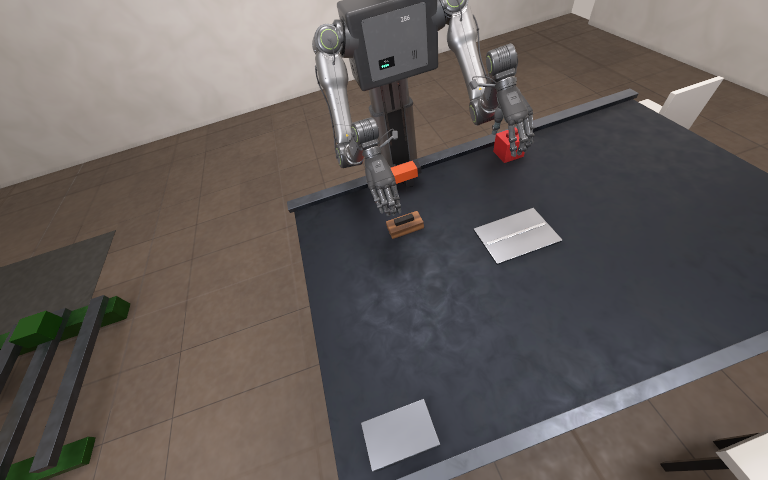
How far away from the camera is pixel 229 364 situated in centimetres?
190.9

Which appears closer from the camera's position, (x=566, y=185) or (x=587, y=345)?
(x=587, y=345)

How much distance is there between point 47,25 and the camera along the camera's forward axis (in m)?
2.876

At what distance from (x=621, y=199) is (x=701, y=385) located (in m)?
1.071

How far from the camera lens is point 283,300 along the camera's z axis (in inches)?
83.95

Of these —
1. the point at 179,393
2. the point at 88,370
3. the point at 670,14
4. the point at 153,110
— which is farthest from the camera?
the point at 153,110

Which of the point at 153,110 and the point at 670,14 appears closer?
the point at 670,14

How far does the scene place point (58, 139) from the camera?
3.560m

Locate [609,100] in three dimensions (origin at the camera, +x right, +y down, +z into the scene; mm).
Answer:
(1139, -705, 1554)

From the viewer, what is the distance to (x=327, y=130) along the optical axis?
3387mm

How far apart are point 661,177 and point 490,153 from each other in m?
0.672

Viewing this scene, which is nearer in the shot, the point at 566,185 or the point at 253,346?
the point at 566,185

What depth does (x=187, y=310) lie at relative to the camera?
7.246 ft

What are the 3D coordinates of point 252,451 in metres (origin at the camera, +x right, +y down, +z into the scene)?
(-0.683, 1.099, 1.599)

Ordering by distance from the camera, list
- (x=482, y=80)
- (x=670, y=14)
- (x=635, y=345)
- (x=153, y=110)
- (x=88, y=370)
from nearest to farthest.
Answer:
(x=635, y=345), (x=482, y=80), (x=88, y=370), (x=670, y=14), (x=153, y=110)

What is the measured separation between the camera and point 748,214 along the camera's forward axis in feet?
3.536

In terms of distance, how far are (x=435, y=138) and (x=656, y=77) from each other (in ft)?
7.434

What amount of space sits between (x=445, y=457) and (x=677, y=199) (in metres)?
1.243

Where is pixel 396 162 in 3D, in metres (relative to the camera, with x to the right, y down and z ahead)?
(0.078, -0.484, 1.921)

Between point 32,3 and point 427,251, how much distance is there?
4247 millimetres

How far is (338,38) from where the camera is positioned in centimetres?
116.9

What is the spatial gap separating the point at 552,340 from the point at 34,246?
14.295 feet

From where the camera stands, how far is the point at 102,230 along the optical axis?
293.2cm
